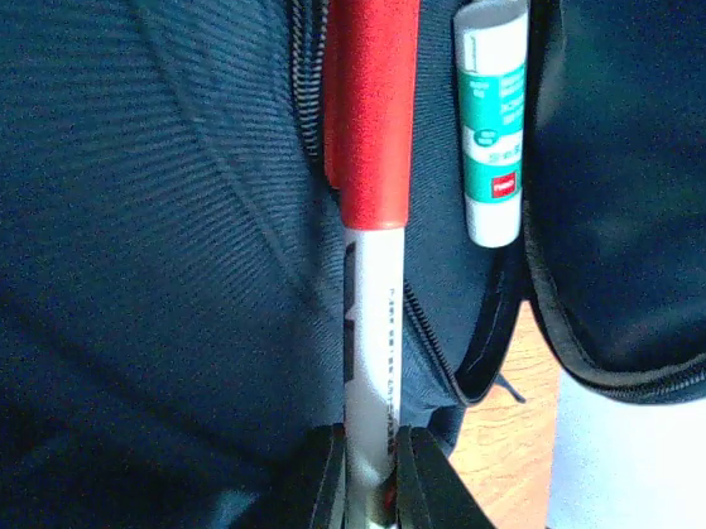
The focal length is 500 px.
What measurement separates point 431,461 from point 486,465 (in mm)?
336

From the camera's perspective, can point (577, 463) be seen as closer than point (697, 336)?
No

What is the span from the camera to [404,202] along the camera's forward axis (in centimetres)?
8.3

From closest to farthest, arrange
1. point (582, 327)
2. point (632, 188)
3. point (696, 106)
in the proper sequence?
1. point (696, 106)
2. point (632, 188)
3. point (582, 327)

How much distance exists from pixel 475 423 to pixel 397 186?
31.1 centimetres

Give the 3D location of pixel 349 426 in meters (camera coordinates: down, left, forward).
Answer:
(0.029, 0.001, 0.087)

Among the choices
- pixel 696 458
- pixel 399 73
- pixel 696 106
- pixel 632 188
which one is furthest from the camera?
pixel 696 458

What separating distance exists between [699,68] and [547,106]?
4.8cm

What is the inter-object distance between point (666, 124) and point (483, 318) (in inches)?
3.97

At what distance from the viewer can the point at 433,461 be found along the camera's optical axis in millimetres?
75

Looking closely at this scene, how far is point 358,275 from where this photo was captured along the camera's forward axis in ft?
0.270

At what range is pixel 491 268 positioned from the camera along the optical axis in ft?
0.693

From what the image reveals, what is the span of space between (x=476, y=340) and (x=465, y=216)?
0.178 ft

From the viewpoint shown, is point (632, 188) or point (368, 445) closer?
point (368, 445)

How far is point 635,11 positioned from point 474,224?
0.079 meters

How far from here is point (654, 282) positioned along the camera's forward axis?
0.144m

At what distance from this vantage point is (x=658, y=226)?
142mm

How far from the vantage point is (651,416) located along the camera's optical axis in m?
0.528

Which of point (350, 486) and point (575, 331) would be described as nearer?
point (350, 486)

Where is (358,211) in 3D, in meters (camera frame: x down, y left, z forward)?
(-0.009, -0.001, 0.081)

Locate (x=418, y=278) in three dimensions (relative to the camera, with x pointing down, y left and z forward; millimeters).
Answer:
(5, -21, 159)

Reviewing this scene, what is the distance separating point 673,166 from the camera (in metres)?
0.136

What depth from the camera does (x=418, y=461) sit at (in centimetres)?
7.5
